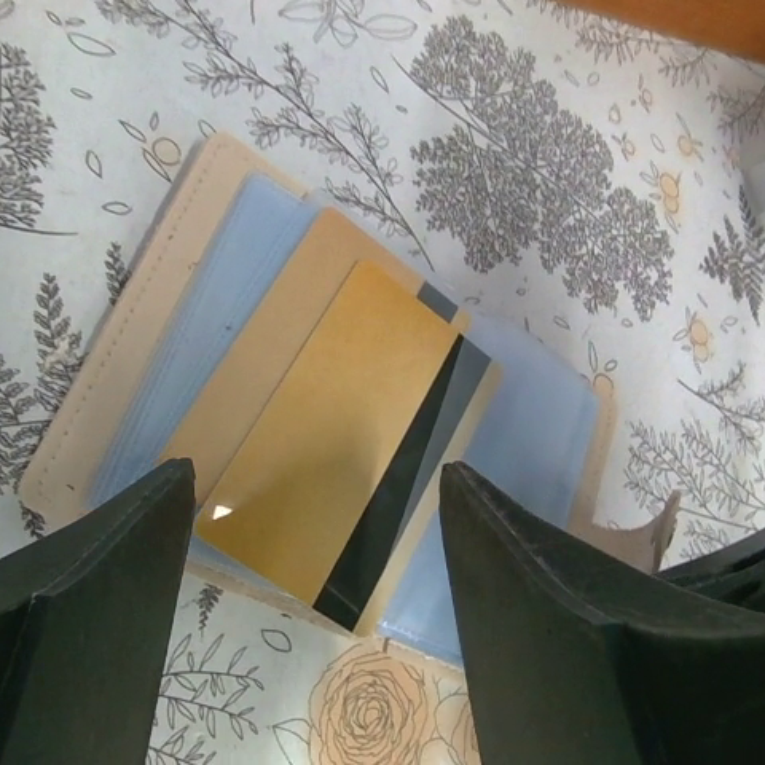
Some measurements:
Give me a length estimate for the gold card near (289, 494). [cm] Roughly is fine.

8 centimeters

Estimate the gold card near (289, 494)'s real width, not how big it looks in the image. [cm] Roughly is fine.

4 centimeters

